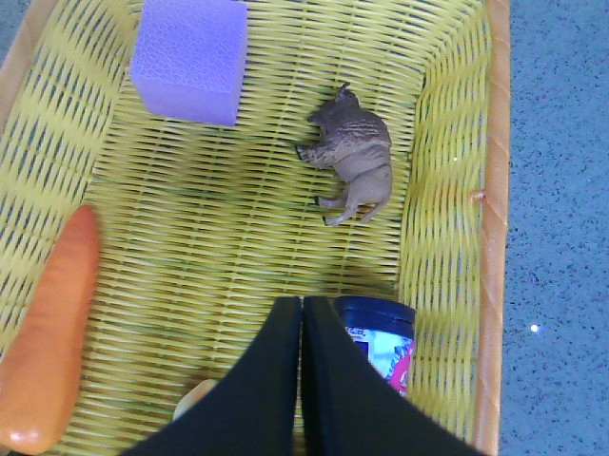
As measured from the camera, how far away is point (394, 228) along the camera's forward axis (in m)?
0.316

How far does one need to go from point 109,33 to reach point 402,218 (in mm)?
235

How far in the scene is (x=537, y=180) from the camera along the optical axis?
0.337 meters

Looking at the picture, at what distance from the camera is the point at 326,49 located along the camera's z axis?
1.133ft

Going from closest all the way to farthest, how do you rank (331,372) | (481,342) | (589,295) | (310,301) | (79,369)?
(331,372) < (310,301) < (481,342) < (79,369) < (589,295)

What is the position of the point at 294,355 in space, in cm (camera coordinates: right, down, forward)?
(-0.1, 2.5, 8.5)

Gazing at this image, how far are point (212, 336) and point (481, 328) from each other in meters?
0.158

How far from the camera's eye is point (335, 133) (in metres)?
0.306

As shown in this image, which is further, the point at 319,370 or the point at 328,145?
the point at 328,145

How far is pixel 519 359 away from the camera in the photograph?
0.996 ft

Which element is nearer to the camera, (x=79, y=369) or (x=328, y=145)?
(x=79, y=369)

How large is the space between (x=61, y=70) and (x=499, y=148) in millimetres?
268

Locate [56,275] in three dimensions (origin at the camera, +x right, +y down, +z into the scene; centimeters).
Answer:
(-14.2, 3.4, 27.3)

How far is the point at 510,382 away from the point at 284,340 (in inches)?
10.39

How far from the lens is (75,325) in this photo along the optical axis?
0.268m

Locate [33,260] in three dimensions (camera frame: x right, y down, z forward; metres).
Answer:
(-0.158, 0.026, 0.280)

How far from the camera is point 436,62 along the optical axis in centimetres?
33.6

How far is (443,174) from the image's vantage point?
0.299 m

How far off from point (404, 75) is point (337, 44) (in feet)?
0.179

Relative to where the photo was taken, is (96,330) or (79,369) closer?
(79,369)

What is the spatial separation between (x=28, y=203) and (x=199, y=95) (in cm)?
11.8

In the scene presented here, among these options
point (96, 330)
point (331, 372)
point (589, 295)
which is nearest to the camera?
point (331, 372)

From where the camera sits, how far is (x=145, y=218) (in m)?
0.311
